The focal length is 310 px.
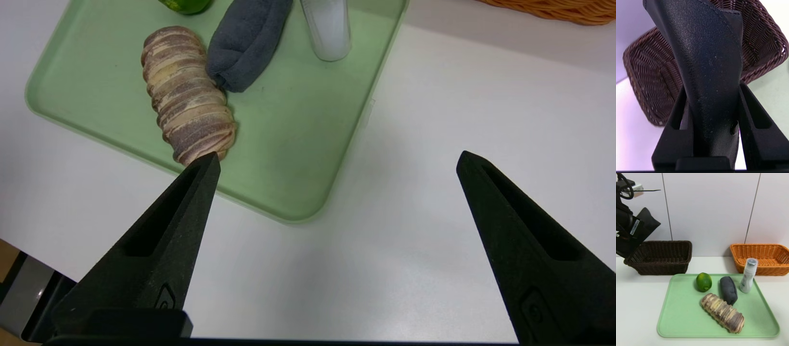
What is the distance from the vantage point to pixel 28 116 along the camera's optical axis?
368 mm

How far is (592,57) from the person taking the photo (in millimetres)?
277

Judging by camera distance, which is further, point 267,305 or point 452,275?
point 267,305

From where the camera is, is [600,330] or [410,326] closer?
[600,330]

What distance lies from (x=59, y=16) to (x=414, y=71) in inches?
17.20

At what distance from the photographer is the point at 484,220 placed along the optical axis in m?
0.098

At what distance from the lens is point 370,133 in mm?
297

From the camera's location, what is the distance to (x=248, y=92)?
324mm

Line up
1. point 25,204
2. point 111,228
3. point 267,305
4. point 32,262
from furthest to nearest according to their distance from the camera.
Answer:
1. point 32,262
2. point 25,204
3. point 111,228
4. point 267,305

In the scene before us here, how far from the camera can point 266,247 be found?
293 mm

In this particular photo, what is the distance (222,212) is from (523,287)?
268 mm

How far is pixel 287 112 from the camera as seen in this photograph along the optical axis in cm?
31.2

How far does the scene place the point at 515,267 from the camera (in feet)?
0.270

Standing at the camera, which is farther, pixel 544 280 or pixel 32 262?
pixel 32 262

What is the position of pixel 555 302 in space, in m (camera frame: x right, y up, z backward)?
(0.053, -0.028, -0.067)

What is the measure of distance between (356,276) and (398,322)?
0.050 metres

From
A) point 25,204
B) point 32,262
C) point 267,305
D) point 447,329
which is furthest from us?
point 32,262

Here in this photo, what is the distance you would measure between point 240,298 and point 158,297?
0.235 meters

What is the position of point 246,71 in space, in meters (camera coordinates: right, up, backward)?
(-0.059, 0.095, -0.287)

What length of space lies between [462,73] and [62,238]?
442 millimetres

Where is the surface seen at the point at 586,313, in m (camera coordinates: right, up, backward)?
(0.054, -0.027, -0.060)

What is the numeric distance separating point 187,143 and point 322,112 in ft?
0.424

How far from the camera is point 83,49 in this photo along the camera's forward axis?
370 mm
